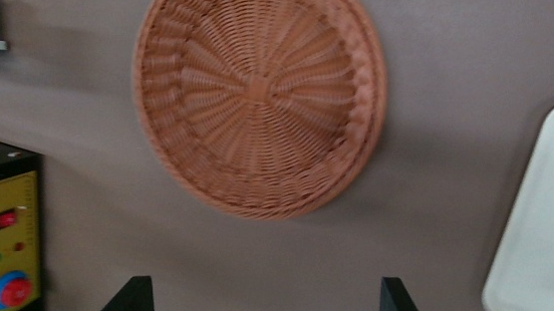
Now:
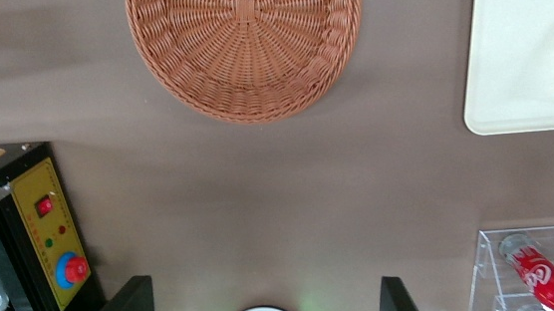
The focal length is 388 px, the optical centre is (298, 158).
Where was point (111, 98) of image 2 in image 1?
[108, 133]
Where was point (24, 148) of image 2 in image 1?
[12, 155]
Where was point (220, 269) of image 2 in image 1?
out of view
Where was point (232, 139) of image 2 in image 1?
[212, 216]
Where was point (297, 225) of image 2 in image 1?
out of view
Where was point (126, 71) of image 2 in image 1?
[128, 112]
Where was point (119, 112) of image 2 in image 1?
[111, 149]
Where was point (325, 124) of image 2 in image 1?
[315, 237]
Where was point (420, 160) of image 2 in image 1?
out of view
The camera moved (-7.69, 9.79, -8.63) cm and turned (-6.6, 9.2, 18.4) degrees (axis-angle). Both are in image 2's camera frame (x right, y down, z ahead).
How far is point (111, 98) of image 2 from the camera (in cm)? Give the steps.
In image 1: (108, 133)
Lens distortion: small
Corrected for the turn = (108, 133) rotated by (6.6, -9.2, -18.4) degrees = (18, 162)
Shift in x = 18 - 111 = -93 px
Pixels from centre = 18 - 298 = -280 px
Depth = (focal length · move right - pixels from centre · move ahead) / shift = (388 · (-7.69) - (-280) · (-8.63)) / (-93) = (-2983.72 - 2416.4) / (-93) = -5400.12 / (-93) = 58.1 cm
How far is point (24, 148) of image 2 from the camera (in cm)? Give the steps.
In image 1: (12, 155)
Lens distortion: small
Corrected for the turn = (12, 155) rotated by (6.6, -9.2, -18.4) degrees = (-86, 221)
Shift in x = -86 - 24 = -110 px
Pixels from centre = -86 - 298 = -384 px
Depth = (focal length · move right - pixels from centre · move ahead) / shift = (388 · (-7.69) - (-384) · (-8.63)) / (-110) = (-2983.72 - 3313.92) / (-110) = -6297.64 / (-110) = 57.3 cm
